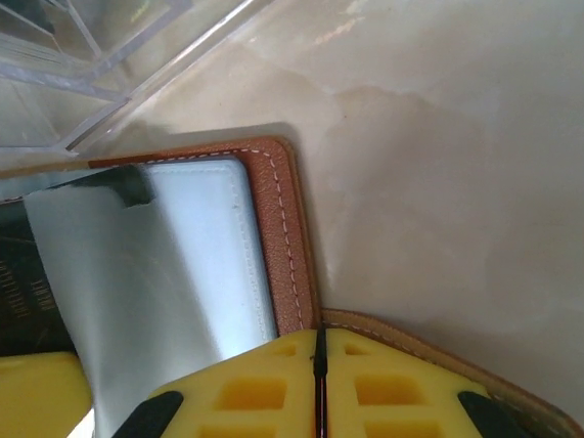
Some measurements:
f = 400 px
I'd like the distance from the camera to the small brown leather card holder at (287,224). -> approximately 8.6 cm
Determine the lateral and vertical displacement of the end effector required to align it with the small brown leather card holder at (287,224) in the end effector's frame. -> 0.8 cm to the left, 3.0 cm up
